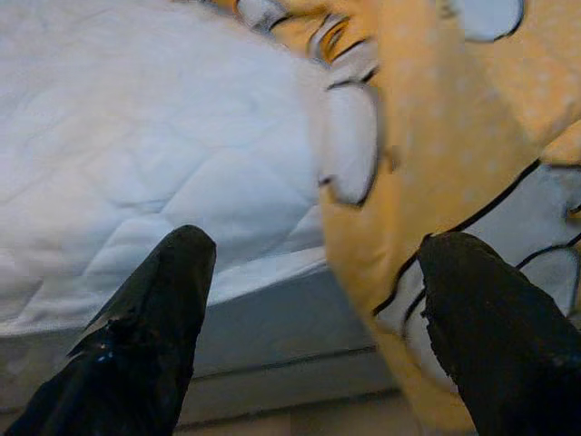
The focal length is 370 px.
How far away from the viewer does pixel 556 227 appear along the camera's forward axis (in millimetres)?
336

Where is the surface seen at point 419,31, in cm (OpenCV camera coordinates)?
(11.1, -15.5, 30.4)

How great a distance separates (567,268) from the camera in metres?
0.355

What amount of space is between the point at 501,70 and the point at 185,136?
334 mm

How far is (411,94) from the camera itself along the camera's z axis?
0.303 metres

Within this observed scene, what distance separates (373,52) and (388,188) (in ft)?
0.435

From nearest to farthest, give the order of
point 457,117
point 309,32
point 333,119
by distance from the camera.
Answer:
point 457,117
point 333,119
point 309,32

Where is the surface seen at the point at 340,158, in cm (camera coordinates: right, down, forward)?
(5.0, -5.3, 34.4)

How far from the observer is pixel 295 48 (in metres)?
0.466

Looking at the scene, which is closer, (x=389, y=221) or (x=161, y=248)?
(x=161, y=248)

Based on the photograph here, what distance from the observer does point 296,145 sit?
1.181ft

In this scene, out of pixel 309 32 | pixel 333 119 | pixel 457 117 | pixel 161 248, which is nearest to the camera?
pixel 161 248

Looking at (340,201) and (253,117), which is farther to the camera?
(253,117)

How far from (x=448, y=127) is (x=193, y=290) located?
0.282 meters

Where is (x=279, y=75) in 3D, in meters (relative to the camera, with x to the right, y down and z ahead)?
(-0.011, -0.171, 0.445)

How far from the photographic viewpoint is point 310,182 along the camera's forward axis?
35.1 centimetres

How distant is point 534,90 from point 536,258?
0.529 feet

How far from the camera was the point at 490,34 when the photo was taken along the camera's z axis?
1.323ft

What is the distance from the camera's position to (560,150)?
1.082 ft

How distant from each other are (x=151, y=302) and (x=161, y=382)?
0.56 inches

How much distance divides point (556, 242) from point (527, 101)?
0.451 feet

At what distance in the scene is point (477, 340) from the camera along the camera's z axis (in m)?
0.072

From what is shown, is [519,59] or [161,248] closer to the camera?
[161,248]
